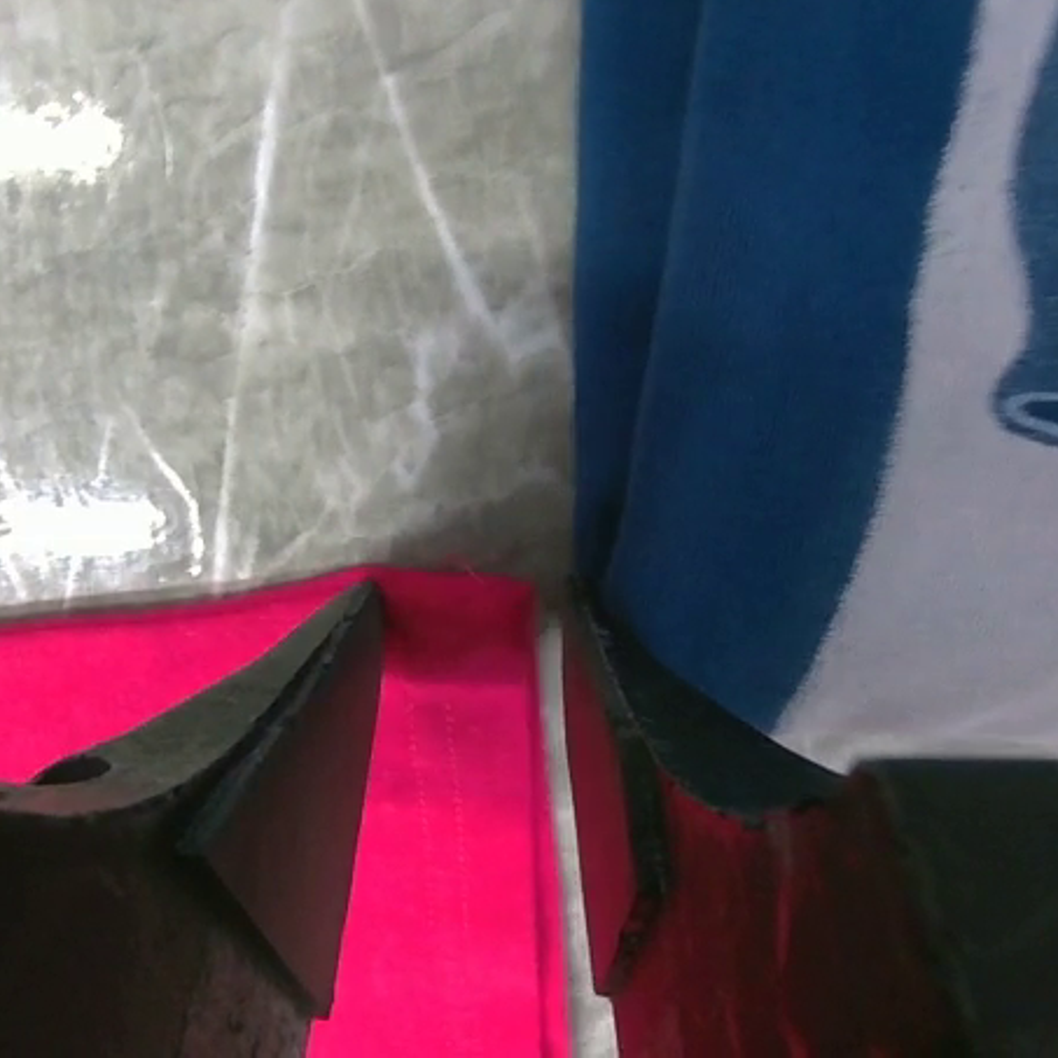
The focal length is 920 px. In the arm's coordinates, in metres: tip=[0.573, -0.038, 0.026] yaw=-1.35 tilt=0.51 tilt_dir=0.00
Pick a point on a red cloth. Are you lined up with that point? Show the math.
Red cloth: at (449, 970)
Going straight down, the gripper lands at: (466, 591)
Offset right in the image ≈ -0.006 m
Offset up in the image ≈ -0.086 m
Image right, in the arm's axes = (cos(yaw), sin(yaw)) = (cos(-1.35), sin(-1.35)) = (0.219, -0.976)
Image up, in the arm's axes = (-sin(yaw), cos(yaw)) = (0.976, 0.219)
Move = offset right * image right + offset up * image up = -0.006 * (0.219, -0.976) + (-0.086) * (0.976, 0.219) = (-0.085, -0.013) m
Target = tip + move = (0.573, -0.038) + (-0.085, -0.013) = (0.488, -0.051) m
Distance to move = sqrt((-0.085)^2 + (-0.013)^2) = 0.086 m
Lined up (within 0.02 m)? 0.086 >= 0.02, so no
